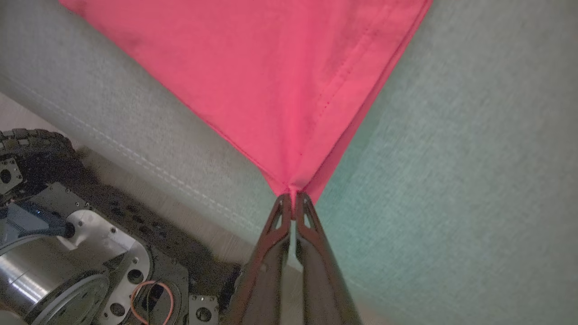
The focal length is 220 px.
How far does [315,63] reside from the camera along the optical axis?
0.134 metres

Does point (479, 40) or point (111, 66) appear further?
point (111, 66)

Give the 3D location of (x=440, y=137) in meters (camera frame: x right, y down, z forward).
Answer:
(0.097, -0.027, 0.141)

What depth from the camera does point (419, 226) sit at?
14.9 centimetres

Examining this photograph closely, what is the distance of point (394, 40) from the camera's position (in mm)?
131

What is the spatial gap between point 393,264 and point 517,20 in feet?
0.584

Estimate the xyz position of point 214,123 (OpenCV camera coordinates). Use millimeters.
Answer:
(-48, -37, 143)

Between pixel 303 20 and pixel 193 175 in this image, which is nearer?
pixel 303 20

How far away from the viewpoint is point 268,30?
0.459 ft

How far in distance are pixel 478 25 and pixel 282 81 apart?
0.423ft

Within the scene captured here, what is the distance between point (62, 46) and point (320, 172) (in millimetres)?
232

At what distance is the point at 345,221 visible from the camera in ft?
0.513

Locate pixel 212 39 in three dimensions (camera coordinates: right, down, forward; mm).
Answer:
(-51, -93, 144)

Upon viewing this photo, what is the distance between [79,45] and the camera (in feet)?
0.550

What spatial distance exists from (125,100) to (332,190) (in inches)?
6.75

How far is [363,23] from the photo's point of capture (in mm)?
132

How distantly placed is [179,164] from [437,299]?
214 mm

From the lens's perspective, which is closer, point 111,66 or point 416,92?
point 416,92

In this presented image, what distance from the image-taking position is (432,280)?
0.153 m

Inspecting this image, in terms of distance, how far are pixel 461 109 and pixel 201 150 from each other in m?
0.178

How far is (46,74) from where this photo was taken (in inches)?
7.07
